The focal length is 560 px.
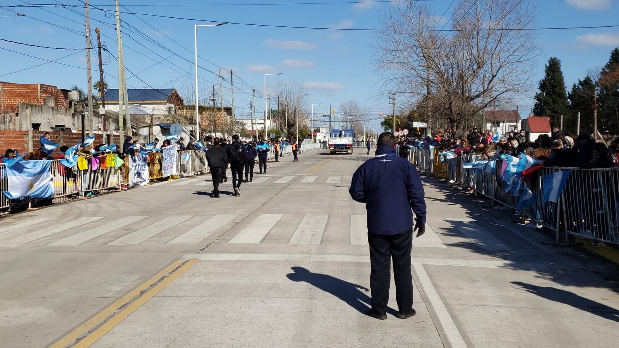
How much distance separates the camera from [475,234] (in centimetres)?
1073

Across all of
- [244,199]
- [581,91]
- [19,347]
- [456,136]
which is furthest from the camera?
[581,91]

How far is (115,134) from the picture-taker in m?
41.9

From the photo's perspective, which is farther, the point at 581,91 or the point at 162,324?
the point at 581,91

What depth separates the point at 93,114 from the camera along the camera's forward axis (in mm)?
44750

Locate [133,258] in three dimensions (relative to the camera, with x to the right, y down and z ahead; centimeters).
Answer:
(-266, 127, 846)

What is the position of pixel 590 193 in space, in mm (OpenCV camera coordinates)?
(4546, 319, 9062)

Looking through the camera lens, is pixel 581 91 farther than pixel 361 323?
Yes

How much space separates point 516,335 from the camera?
5.11 meters

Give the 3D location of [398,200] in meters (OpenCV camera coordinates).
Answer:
(0.88, 0.26, 5.52)

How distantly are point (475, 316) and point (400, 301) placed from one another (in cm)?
81

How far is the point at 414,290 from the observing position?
21.7 feet

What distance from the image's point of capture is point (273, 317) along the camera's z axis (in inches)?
217

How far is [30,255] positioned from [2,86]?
33.2 meters

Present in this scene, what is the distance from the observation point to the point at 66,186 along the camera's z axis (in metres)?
16.7

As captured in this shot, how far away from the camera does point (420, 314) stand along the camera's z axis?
5.70m

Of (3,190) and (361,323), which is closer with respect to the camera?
(361,323)

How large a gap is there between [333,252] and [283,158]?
4397 cm

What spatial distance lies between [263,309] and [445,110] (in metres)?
30.6

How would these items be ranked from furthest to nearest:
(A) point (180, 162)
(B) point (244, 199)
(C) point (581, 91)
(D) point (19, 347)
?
(C) point (581, 91) → (A) point (180, 162) → (B) point (244, 199) → (D) point (19, 347)

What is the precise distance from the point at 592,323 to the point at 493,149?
1218cm

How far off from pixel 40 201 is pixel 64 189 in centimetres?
83

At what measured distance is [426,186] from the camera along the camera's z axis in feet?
71.7
